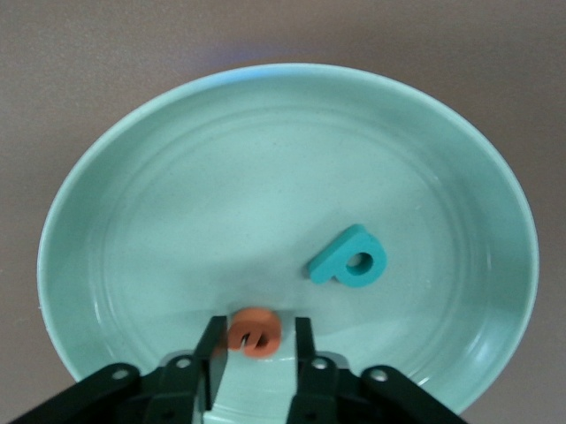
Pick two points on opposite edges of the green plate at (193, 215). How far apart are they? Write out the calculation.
Actual span ≈ 18.7 cm
Edges: (38, 257), (534, 228)
Apparent span = √((534 − 38)² + (257 − 228)²) = 497 px
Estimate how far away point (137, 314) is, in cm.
16.4
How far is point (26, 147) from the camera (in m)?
0.137
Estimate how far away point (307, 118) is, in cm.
12.6
